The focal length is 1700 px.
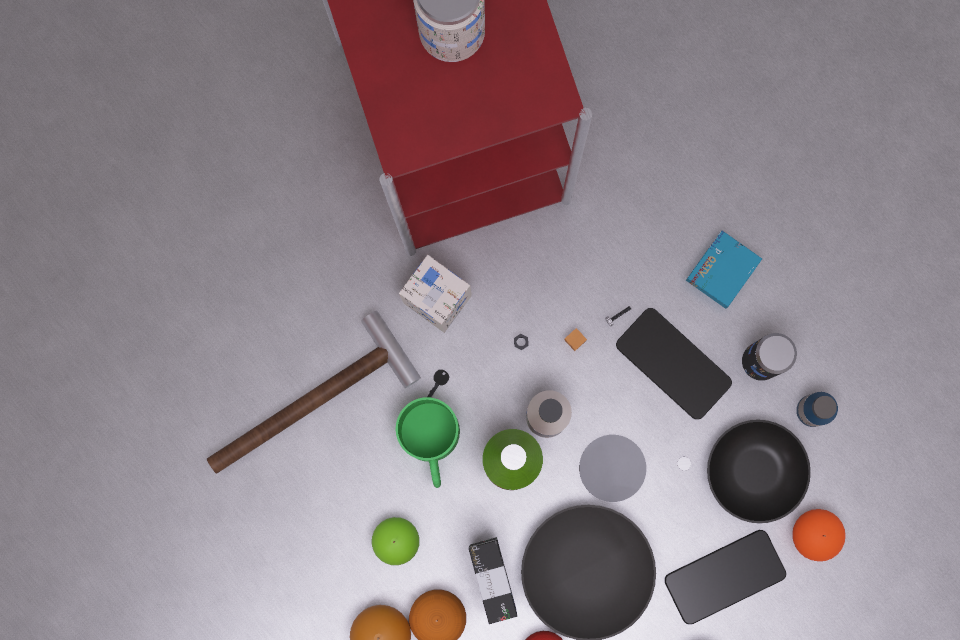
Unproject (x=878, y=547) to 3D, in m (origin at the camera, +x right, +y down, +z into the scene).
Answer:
(0.538, 0.307, 2.289)

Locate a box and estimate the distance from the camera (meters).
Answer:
[435,293], 2.211 meters

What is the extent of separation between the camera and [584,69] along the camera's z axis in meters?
2.362

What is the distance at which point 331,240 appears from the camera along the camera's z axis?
7.680 ft

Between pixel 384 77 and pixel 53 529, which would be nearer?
pixel 384 77

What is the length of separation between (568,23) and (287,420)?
2.216ft

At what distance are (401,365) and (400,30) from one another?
23.53 inches

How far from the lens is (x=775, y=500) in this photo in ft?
7.507

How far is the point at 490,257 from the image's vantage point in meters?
2.336

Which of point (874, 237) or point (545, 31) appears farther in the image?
point (874, 237)

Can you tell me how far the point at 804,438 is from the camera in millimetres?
2306

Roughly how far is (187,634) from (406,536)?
33.1cm

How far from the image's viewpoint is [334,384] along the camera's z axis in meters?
2.294

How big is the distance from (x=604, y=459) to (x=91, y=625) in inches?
28.69

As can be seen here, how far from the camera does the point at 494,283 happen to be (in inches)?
91.82

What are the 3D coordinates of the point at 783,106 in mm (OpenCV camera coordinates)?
(421, -296, 2354)

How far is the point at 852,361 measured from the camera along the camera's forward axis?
2.316 metres

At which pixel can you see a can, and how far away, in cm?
[769,357], 218.3 cm
